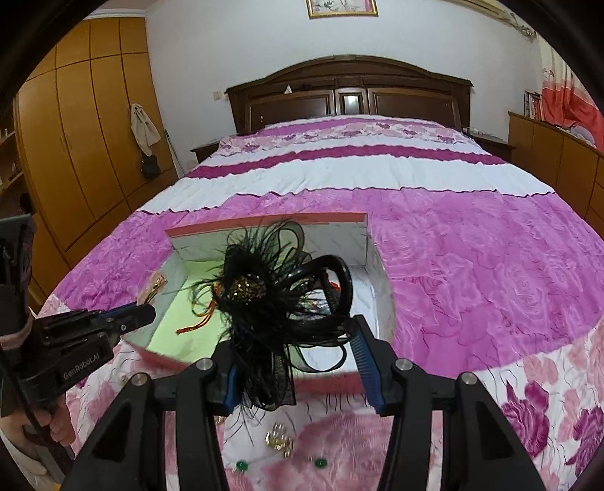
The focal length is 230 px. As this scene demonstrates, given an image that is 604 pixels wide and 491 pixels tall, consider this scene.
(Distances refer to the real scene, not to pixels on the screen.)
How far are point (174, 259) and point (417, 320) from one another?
0.320m

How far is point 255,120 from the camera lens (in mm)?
1582

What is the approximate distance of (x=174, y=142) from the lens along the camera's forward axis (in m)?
1.916

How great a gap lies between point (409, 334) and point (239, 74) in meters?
2.158

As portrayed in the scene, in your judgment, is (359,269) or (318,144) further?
(318,144)

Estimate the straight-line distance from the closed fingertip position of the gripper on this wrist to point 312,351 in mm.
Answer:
93

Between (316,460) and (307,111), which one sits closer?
(316,460)

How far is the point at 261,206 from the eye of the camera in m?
0.468

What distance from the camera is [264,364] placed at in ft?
0.276

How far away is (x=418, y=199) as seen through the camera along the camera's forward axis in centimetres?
40.6

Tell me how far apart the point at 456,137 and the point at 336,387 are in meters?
1.384

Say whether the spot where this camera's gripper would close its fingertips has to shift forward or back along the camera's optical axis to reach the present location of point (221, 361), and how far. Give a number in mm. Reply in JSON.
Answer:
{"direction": "back", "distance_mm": 49}

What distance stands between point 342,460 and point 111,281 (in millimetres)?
474

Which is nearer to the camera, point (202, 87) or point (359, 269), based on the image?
point (359, 269)

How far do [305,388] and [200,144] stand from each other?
237.6cm

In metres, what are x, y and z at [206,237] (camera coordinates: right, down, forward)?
(-0.122, -0.033, 0.277)

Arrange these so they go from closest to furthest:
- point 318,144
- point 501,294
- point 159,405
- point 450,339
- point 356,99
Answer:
point 159,405, point 450,339, point 501,294, point 318,144, point 356,99

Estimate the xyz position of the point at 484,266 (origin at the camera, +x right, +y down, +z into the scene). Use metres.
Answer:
(0.246, 0.005, 0.243)

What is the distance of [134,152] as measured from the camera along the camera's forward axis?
5.018 feet

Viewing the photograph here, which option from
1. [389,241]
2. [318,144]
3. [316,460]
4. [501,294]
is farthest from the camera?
[318,144]

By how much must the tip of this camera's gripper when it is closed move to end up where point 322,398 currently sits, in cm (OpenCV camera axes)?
(1.6, 7.8, 4.2)

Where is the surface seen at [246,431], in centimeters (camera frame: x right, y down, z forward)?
(-4.8, 14.3, 15.6)

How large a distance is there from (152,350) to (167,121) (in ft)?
8.211

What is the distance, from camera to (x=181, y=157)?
2.021 metres

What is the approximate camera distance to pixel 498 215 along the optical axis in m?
0.326

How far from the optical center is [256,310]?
91mm

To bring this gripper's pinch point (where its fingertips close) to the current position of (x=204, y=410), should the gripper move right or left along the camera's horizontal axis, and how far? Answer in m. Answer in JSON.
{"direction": "left", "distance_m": 0.030}
